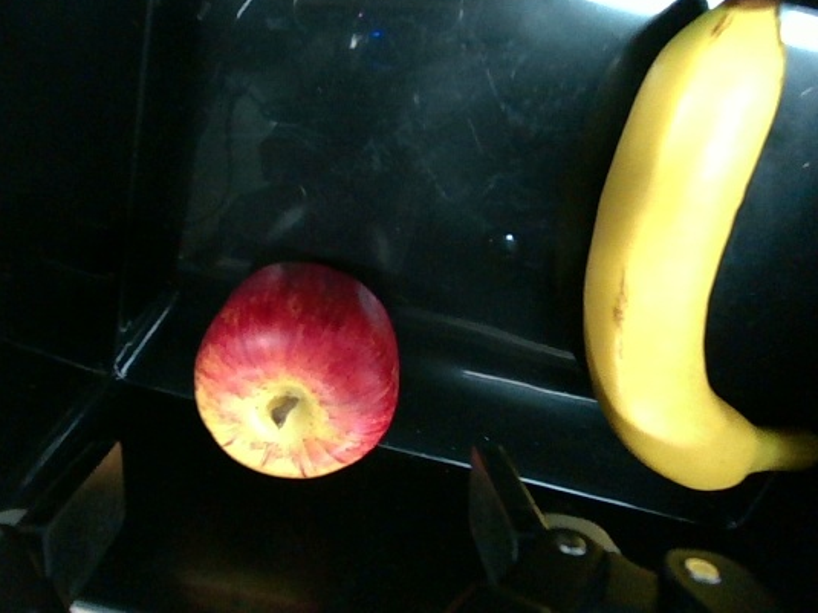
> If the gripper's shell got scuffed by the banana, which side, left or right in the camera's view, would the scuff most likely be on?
right
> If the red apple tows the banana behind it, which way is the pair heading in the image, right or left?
left
